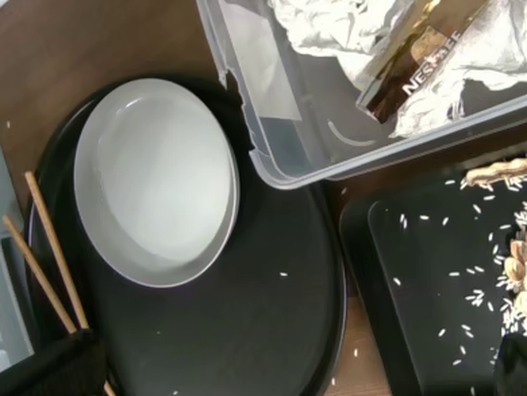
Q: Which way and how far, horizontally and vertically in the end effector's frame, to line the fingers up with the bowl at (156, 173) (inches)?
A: 5.3 in to the left; 3.3 in down
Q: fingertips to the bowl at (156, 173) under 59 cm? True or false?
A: True
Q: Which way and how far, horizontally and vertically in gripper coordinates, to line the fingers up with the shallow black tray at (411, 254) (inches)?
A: 3.2 in to the right; 4.1 in down
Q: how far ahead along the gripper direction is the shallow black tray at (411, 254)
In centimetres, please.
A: About 20.4 cm
